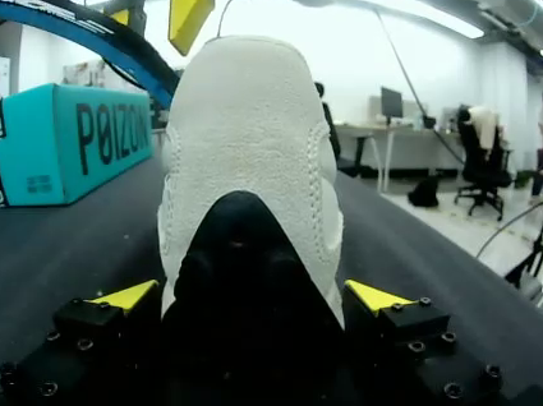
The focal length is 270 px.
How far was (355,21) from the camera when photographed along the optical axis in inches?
111.90

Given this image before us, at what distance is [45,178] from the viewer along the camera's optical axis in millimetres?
253

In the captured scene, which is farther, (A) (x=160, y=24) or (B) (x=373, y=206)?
(A) (x=160, y=24)

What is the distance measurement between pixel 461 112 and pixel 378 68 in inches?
49.60

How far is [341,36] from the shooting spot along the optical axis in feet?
9.494

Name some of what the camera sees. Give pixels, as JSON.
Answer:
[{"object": "insole", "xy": [61, 27]}]

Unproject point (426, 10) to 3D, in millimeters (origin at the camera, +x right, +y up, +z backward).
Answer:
(2185, 2570, -2533)

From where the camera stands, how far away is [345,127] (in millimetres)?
2681

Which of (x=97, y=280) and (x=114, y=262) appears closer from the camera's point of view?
(x=97, y=280)

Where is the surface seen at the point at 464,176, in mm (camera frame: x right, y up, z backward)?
(2245, 274, -2539)

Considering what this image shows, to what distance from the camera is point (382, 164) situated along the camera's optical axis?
3.282 meters

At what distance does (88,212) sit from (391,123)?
342.6cm

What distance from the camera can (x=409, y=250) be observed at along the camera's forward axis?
0.189 m

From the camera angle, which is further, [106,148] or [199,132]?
[106,148]

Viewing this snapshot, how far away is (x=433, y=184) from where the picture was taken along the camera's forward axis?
2.458 m

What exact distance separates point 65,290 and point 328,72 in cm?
346.0

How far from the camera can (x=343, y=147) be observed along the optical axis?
3026mm

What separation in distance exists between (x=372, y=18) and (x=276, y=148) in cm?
395.0
